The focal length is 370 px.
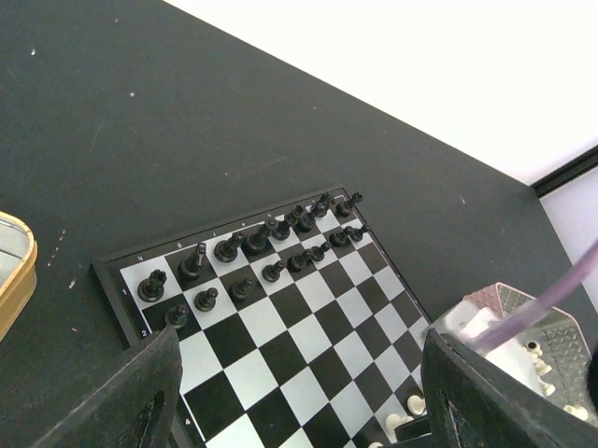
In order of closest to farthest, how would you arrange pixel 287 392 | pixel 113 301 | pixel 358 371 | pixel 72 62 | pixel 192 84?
1. pixel 113 301
2. pixel 287 392
3. pixel 358 371
4. pixel 72 62
5. pixel 192 84

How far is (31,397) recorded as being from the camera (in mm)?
208

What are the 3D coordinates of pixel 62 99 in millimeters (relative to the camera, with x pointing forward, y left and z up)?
(318, 209, 112)

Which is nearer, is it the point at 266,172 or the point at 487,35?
the point at 266,172

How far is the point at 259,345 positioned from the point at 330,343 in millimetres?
67

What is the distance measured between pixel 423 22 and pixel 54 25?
46.7cm

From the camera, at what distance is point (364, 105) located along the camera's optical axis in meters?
0.606

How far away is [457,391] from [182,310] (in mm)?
200

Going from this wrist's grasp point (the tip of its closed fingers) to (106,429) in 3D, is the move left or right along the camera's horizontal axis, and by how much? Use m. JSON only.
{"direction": "left", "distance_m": 0.034}

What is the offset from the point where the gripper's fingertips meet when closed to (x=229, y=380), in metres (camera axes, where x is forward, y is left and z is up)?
(0.160, 0.050, -0.075)

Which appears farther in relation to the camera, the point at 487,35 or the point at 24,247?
the point at 487,35

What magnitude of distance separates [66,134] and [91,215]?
80 millimetres

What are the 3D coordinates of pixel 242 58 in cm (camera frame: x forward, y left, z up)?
(49.3, 7.8, 22.8)

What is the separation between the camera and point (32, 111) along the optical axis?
29.7 centimetres

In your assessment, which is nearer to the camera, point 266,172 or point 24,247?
point 24,247

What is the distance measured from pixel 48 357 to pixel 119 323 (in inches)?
1.68

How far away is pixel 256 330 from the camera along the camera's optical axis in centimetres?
28.5

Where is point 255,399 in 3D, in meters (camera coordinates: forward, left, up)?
(0.258, 0.032, -0.123)

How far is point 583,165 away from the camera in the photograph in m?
0.785

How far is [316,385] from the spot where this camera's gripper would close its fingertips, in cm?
21.3

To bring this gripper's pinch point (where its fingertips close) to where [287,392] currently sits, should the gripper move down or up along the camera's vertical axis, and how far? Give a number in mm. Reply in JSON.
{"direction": "down", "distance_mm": 91}

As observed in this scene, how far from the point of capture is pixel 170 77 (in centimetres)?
40.1

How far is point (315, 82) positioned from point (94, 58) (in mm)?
308

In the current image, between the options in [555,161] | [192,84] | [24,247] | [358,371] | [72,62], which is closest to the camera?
[24,247]

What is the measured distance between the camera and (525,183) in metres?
0.854

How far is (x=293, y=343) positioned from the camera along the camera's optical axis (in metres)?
0.296

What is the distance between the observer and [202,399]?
241 millimetres
